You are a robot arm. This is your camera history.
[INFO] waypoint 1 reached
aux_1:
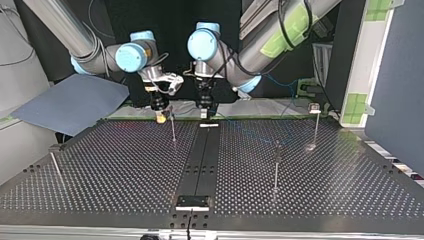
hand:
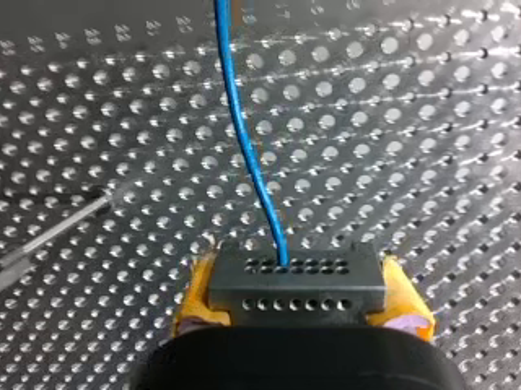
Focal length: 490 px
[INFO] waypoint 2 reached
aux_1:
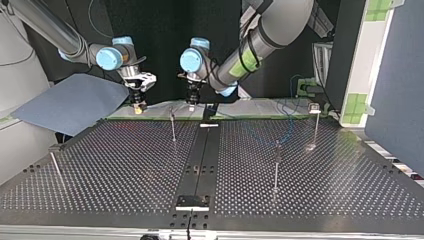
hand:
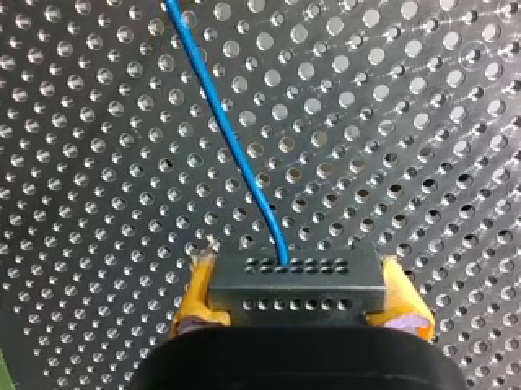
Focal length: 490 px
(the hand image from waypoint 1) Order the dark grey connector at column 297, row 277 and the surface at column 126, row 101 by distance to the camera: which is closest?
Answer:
the dark grey connector at column 297, row 277
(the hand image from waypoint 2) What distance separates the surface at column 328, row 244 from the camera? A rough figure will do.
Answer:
approx. 32 centimeters
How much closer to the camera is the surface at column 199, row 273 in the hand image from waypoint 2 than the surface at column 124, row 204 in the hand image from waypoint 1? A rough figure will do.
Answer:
22 centimeters
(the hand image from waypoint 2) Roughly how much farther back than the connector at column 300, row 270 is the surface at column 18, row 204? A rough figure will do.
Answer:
approx. 23 centimeters
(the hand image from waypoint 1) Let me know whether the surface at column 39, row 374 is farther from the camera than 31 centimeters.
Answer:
yes
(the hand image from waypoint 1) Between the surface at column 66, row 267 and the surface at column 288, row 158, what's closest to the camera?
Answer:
the surface at column 288, row 158
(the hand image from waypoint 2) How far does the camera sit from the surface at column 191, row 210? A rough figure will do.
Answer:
approx. 33 centimeters
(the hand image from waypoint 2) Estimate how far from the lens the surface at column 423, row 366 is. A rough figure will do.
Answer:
approx. 8 centimeters
